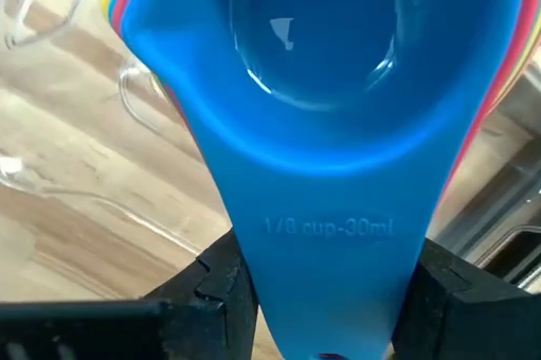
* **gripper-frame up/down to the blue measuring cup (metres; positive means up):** 0.050
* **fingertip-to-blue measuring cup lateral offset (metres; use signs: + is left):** 0.010
